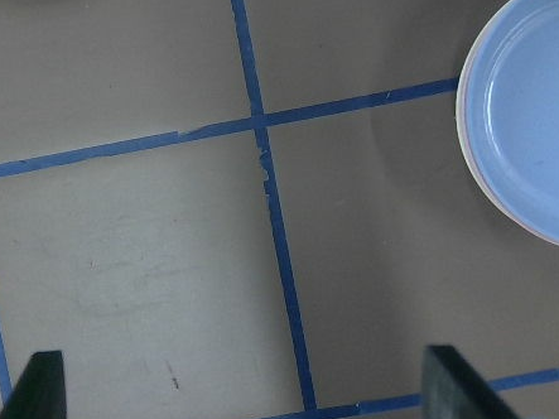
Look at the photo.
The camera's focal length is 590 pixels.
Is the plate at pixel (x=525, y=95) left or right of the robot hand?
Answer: right
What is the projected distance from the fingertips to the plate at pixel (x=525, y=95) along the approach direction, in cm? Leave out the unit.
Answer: 29.1
